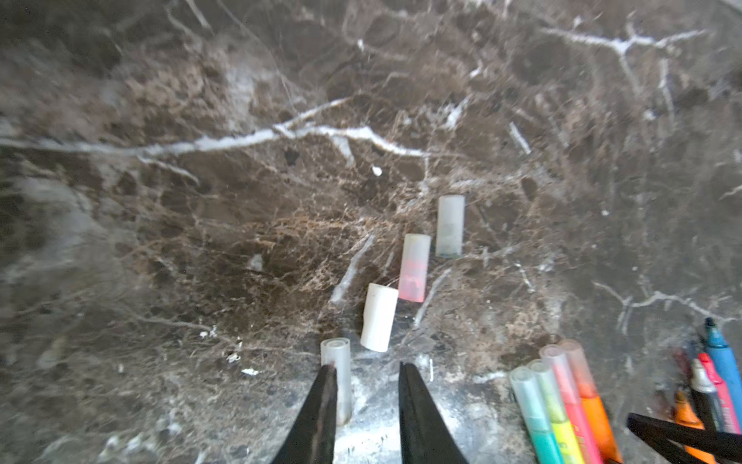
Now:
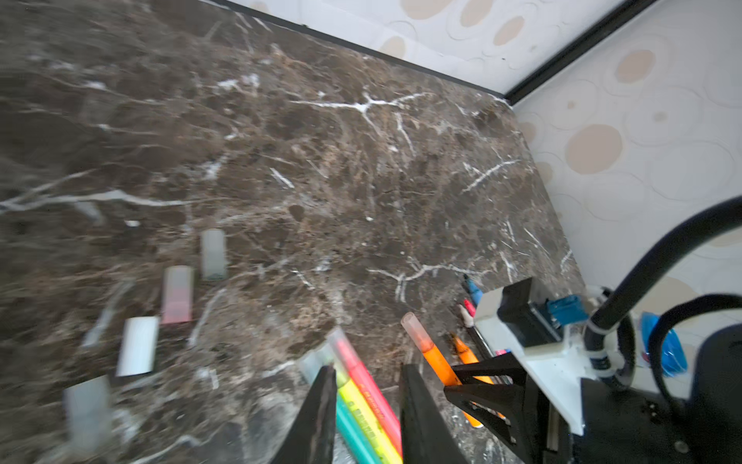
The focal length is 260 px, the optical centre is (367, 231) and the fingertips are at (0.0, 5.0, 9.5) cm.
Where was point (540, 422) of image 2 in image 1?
out of view
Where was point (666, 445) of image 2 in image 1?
out of view
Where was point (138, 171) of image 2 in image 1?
[386, 106]
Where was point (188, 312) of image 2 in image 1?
[422, 292]
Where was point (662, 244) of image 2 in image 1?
out of view
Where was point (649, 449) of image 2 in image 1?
out of view
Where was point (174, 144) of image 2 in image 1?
[420, 76]
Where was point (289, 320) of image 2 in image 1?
[505, 323]
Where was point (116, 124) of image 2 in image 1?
[371, 42]
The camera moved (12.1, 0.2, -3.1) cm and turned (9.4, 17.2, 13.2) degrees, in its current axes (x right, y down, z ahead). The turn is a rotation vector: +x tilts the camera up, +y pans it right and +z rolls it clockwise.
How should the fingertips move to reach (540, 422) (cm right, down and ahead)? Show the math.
Match in image 1: out of view, so can't triangulate
Depth by eye ≈ 19.0 cm
Right of the camera ≈ 12.7 cm
Down from the camera ≈ 13.1 cm
Offset = (right, down, depth) − fingertips = (12.7, 13.1, 19.0) − (0.0, 5.0, 9.5) = (12.7, 8.1, 9.5) cm
Between the fingers? no
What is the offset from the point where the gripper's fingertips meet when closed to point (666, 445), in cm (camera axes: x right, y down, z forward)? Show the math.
Match in image 1: out of view, so can't triangulate
Depth by eye ≈ 15.3 cm
Right of the camera ≈ 17.7 cm
Down from the camera ≈ 11.8 cm
Offset = (right, down, depth) − fingertips = (17.7, 11.8, 15.3) − (0.0, 5.0, 9.5) = (17.7, 6.8, 5.8) cm
Between the fingers? no
